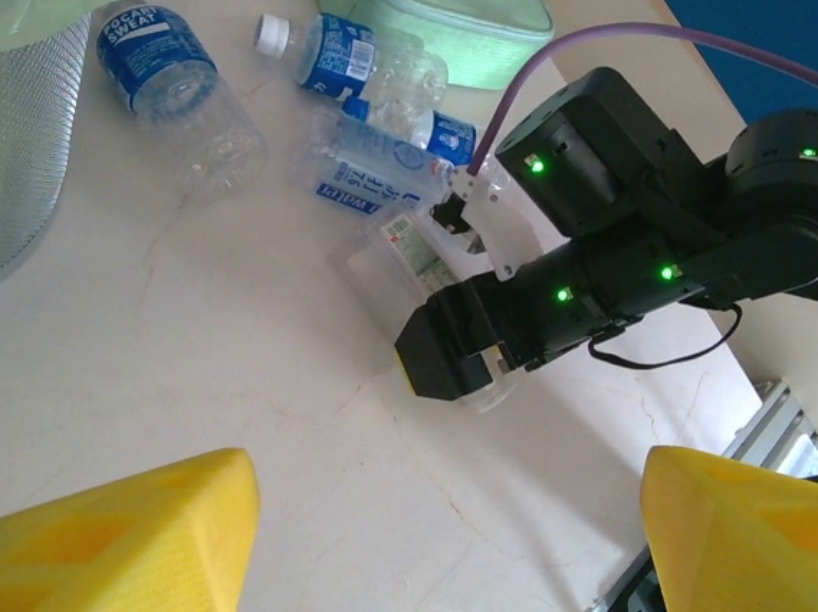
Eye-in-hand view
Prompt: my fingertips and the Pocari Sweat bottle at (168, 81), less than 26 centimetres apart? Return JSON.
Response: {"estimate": false}

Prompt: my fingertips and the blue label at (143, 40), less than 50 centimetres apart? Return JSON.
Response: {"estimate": true}

